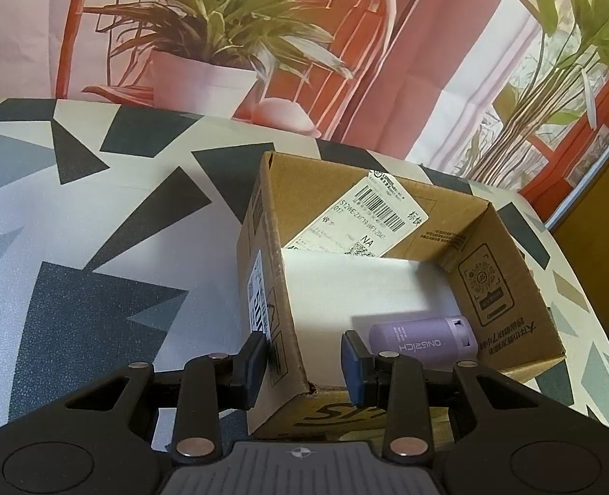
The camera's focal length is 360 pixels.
Which one's further back, the point at x=584, y=334 or the open cardboard box at x=498, y=285?
The point at x=584, y=334, by depth.
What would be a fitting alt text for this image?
A black gripper straddles the side of an open cardboard box holding a purple cylinder.
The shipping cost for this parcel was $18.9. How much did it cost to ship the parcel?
$18.9
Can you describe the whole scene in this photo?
A black two-fingered gripper reaches toward an open cardboard box with a purple cylindrical object inside. The box sits on a surface patterned with angular shapes in dark green, grey and cream. Behind it is a backdrop showing potted plants and reddish chairs.
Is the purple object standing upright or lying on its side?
Lying on its side
